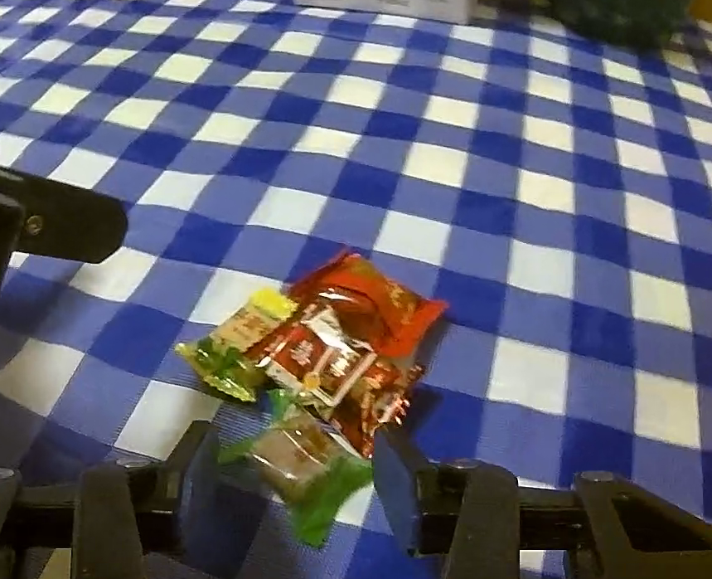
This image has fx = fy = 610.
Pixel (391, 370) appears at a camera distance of 0.190 m.
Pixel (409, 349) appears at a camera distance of 0.203 m.
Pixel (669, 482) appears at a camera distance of 0.181 m.
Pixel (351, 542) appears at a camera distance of 0.165 m.
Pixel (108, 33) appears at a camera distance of 0.384 m.
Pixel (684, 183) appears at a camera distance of 0.298 m.
